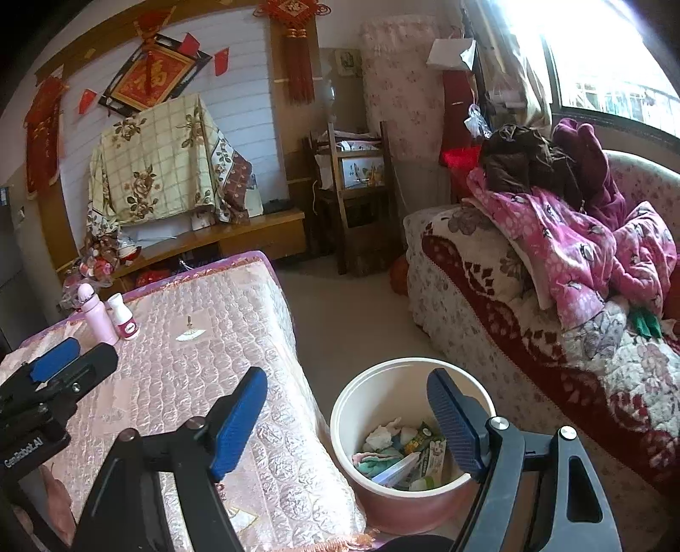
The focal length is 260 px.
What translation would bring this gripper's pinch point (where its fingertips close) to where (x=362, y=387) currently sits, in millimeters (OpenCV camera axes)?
(32, 123, 323)

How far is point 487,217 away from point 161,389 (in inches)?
35.04

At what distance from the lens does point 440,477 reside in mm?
424

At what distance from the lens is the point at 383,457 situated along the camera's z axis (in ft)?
1.495

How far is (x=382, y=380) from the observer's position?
0.473m

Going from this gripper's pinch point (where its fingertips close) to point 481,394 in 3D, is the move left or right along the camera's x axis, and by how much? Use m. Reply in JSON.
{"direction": "right", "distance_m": 0.229}

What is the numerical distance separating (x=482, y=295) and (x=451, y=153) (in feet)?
2.018

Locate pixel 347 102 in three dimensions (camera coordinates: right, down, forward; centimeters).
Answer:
(2.5, -145.0, 153.1)

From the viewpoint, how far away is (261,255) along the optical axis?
0.838 m

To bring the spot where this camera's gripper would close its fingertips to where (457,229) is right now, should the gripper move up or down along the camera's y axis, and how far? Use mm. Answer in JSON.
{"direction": "up", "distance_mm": 230}

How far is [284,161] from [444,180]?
1084 millimetres

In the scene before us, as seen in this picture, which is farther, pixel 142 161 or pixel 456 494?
pixel 142 161

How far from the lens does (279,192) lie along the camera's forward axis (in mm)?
1699

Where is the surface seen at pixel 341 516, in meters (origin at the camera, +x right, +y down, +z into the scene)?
(-0.002, 0.212, 0.188)

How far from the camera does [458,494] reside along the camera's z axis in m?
0.290

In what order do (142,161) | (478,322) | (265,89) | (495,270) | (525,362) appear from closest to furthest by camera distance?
(525,362)
(495,270)
(478,322)
(142,161)
(265,89)

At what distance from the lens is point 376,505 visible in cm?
31.0

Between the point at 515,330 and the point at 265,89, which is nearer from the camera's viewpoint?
the point at 515,330

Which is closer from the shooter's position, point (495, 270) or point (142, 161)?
point (495, 270)

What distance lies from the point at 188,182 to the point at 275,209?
2.069 feet

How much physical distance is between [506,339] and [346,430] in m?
0.400

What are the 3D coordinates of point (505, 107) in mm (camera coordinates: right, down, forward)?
(840, -994, 883)

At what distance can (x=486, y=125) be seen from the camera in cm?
91.0

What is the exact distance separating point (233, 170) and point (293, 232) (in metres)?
0.572

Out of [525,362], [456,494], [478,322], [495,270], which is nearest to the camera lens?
[456,494]

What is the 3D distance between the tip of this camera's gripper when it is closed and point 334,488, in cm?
18.6

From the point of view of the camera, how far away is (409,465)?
42.7 centimetres
